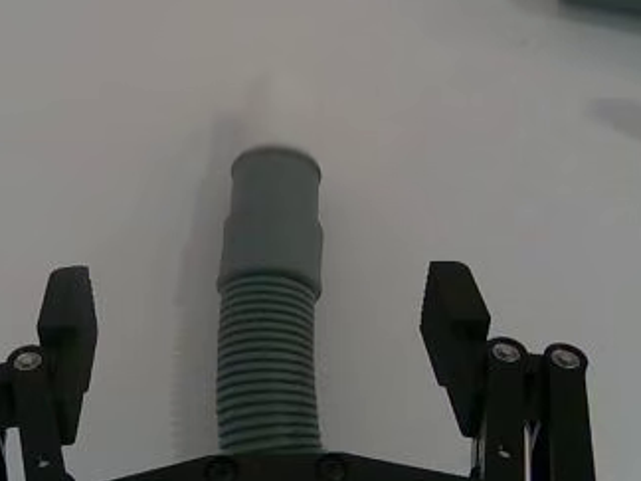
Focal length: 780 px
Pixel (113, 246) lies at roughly 19cm from the camera.
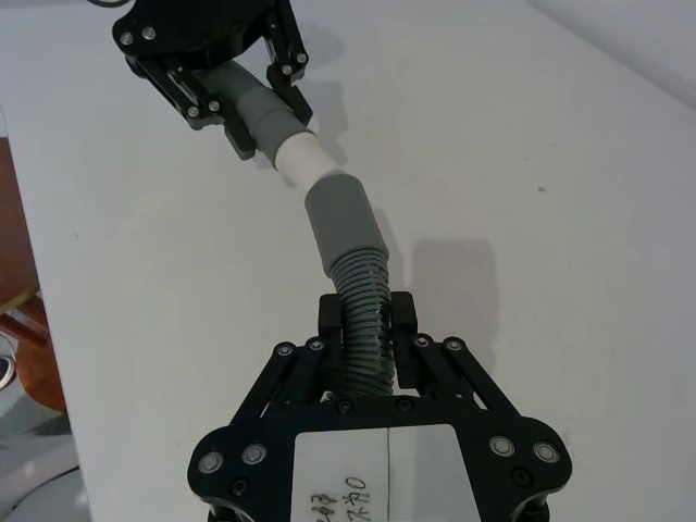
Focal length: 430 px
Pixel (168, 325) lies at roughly 26cm from the camera.
